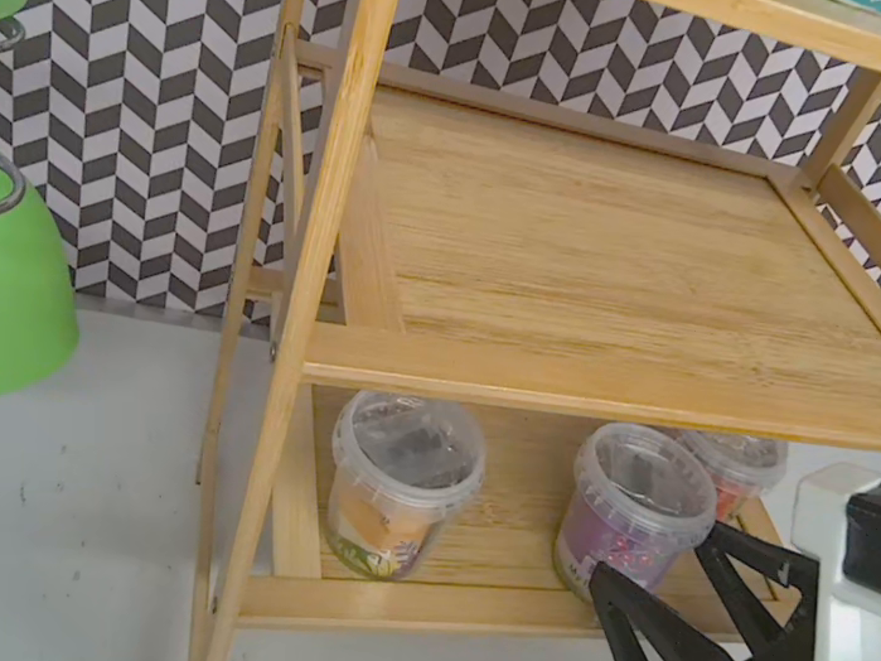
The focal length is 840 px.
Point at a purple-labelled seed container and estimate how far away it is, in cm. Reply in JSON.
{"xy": [644, 491], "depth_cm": 43.2}
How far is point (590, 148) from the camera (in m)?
0.47
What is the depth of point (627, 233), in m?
0.41
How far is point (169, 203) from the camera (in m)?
0.69
